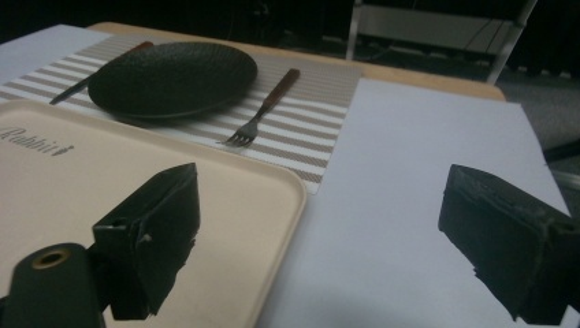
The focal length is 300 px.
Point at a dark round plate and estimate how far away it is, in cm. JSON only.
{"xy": [171, 79], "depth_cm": 40.1}
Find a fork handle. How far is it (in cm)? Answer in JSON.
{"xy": [286, 82], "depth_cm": 39.9}
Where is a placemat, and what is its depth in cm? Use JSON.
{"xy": [301, 126], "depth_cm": 34.1}
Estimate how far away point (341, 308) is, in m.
0.195
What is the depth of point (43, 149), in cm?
29.9
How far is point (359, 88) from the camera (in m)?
0.410
